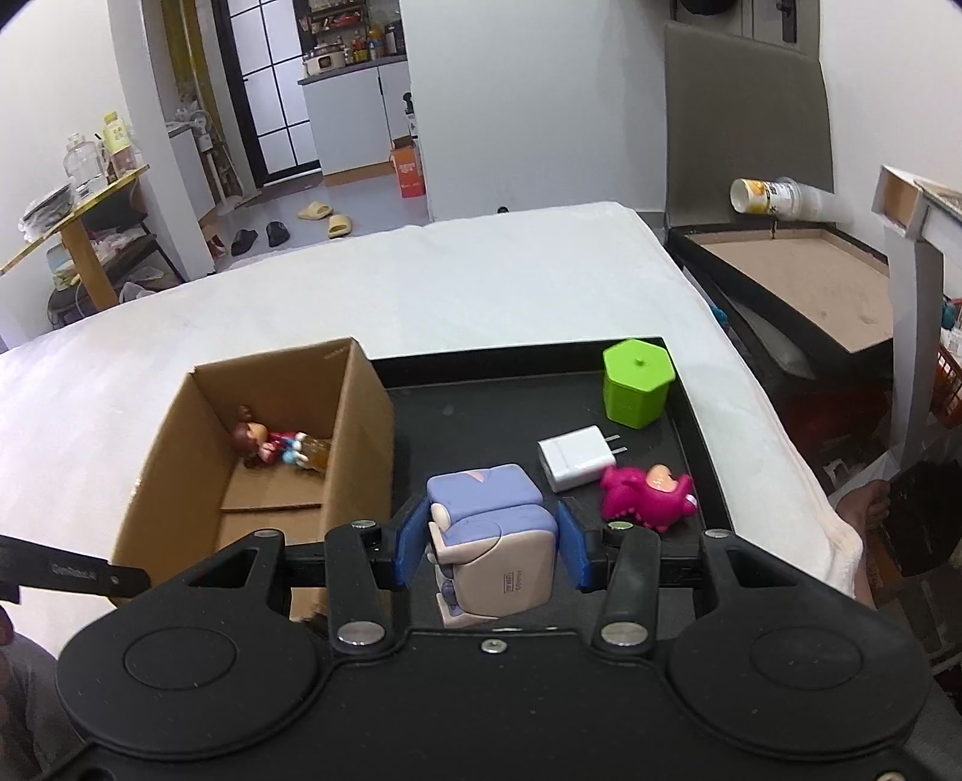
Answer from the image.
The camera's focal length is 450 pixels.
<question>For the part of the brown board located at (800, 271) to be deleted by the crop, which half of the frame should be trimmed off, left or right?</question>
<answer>right</answer>
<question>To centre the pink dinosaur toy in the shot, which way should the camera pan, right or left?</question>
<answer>right</answer>
